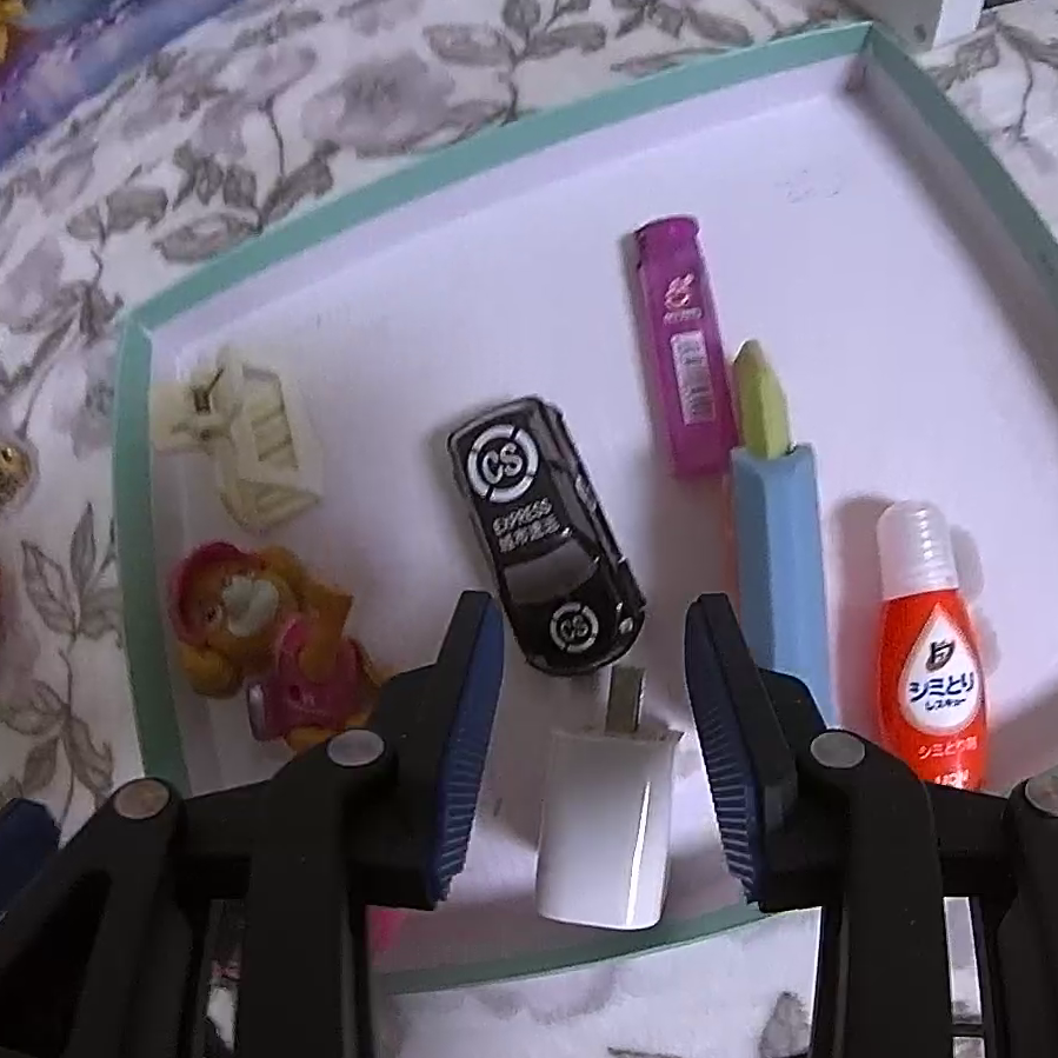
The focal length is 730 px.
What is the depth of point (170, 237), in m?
0.273
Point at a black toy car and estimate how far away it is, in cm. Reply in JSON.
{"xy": [540, 527], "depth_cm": 16.3}
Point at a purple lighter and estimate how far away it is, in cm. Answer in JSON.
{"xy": [680, 346], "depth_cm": 19.1}
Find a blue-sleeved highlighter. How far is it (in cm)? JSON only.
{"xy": [776, 512], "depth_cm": 14.0}
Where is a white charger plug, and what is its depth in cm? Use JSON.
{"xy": [607, 818], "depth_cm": 12.6}
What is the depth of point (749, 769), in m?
0.074
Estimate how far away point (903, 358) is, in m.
0.189
